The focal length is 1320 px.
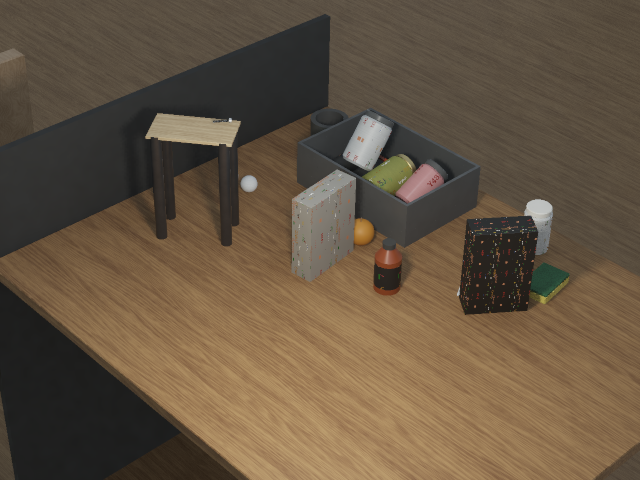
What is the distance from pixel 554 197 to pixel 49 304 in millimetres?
2502

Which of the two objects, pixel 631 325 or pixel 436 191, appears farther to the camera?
pixel 436 191

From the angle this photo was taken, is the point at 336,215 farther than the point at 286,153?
No

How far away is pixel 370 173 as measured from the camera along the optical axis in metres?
3.245

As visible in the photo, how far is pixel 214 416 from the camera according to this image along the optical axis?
8.764 ft

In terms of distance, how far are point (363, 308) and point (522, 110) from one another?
8.858 feet

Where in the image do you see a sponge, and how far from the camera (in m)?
(547, 282), 3.007 m

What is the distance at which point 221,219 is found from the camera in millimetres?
3102

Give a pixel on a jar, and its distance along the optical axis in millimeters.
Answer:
(422, 181), 3204 millimeters

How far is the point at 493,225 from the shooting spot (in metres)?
2.851

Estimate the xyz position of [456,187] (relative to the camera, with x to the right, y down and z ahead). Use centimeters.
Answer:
(33.0, -12.7, 319.3)

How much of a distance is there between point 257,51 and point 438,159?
547 millimetres

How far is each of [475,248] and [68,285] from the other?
3.046 ft

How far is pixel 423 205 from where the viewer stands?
3126 millimetres

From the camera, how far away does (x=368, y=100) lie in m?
5.510

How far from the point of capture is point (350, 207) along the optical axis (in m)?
3.048

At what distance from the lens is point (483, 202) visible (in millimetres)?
3313

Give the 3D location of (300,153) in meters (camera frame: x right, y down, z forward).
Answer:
(-0.049, -0.217, 3.311)

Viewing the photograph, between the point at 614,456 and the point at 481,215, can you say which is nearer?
the point at 614,456
